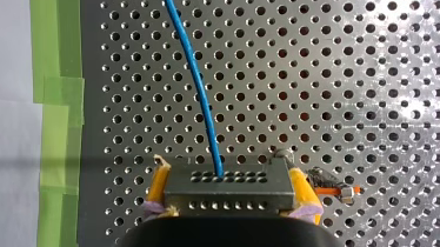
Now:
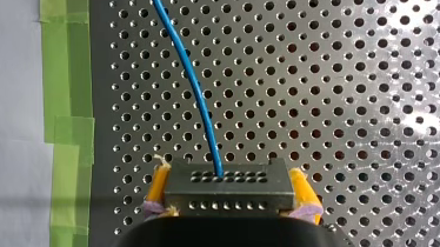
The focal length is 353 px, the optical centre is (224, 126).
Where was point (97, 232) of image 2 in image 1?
[87, 192]
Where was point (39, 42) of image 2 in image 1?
[27, 2]
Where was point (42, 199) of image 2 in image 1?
[32, 159]
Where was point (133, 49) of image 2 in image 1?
[123, 10]
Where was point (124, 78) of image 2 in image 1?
[113, 38]
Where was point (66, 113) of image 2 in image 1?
[55, 73]
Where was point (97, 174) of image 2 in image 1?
[87, 135]
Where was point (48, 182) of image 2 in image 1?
[38, 143]
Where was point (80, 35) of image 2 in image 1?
out of view
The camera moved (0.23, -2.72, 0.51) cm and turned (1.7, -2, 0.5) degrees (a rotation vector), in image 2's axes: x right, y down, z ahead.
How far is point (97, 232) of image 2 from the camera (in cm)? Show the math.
In image 1: (87, 192)
Lens distortion: small
Without the rotation = (87, 192) rotated by (-1.7, 2, -0.5) degrees = (101, 203)
Disparity in y = 203 - 232 = -29 px
Pixels from centre = 203 - 126 = 77 px
Depth = (focal length × move down - pixels from centre × move ahead) / disparity = (353 × (-2.72) - 77 × 0.51) / (-29) = (-960.16 - 39.27) / (-29) = -999.43 / (-29) = 34.5 cm
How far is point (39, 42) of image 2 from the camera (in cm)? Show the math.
In image 1: (27, 2)
Lens distortion: small
Without the rotation = (27, 2) rotated by (-1.7, 2, -0.5) degrees = (44, 17)
Disparity in y = 17 - 42 = -25 px
Pixels from centre = 17 - 126 = -109 px
Depth = (focal length × move down - pixels from centre × move ahead) / disparity = (353 × (-2.72) - (-109) × 0.51) / (-25) = (-960.16 - (-55.59)) / (-25) = -904.57 / (-25) = 36.2 cm
